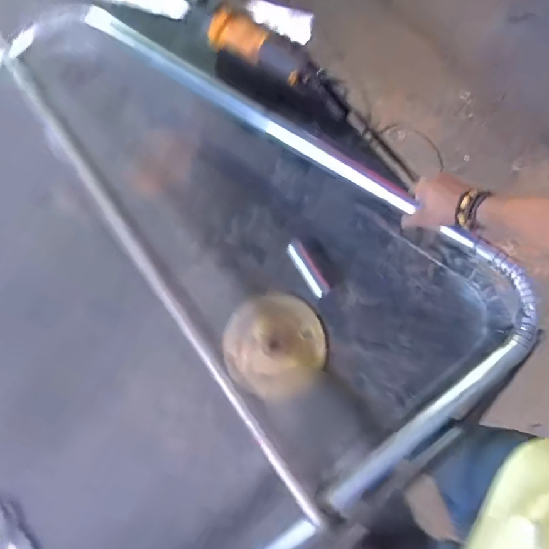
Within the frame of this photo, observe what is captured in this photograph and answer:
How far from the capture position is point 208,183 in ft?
2.681

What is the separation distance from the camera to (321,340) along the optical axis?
770mm

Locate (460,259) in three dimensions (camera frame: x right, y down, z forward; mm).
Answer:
(350, -30, 779)

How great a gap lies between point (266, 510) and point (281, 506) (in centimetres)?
2.7

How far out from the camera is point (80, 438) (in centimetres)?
75.5

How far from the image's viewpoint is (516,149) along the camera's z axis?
58.20 inches

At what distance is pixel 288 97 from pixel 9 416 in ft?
2.546

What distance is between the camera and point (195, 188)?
0.811m

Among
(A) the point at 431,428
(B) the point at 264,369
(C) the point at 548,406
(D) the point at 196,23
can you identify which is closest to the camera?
(A) the point at 431,428

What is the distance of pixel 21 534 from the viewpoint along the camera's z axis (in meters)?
0.728

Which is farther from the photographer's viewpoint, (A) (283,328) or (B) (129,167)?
(B) (129,167)

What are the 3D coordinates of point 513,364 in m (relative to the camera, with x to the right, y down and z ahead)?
(0.358, 0.133, 0.615)

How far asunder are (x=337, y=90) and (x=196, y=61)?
302mm

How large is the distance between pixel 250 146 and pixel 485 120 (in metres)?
1.091

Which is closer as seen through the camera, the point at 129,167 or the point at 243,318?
the point at 243,318

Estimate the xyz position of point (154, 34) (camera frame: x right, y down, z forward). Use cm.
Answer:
(-25.7, -52.0, 94.1)

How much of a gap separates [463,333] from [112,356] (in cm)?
62.3

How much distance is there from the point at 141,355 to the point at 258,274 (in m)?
0.247

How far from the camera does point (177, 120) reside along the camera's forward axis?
2.978 feet

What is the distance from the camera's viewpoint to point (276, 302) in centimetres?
78.9

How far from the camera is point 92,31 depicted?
2.847 ft

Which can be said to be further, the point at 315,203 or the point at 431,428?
the point at 315,203

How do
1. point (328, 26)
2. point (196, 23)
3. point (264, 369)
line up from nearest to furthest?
point (264, 369), point (196, 23), point (328, 26)
